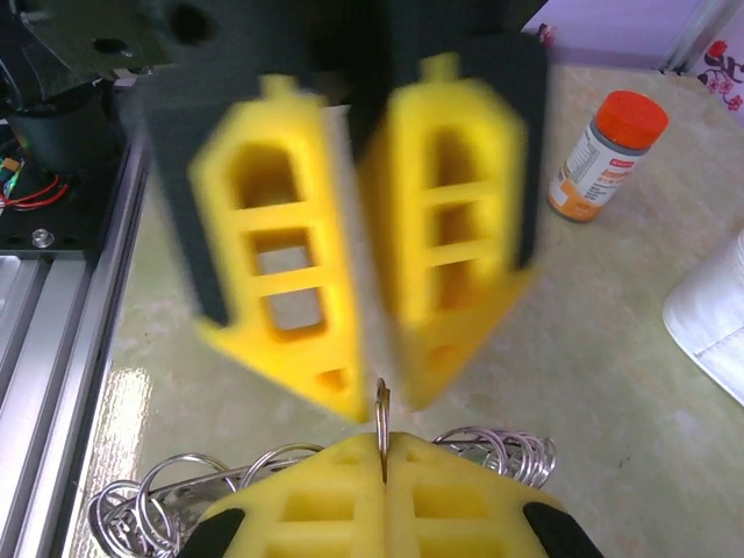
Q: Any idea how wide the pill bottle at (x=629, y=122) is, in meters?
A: 0.050m
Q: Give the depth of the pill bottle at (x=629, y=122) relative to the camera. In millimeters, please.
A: 346mm
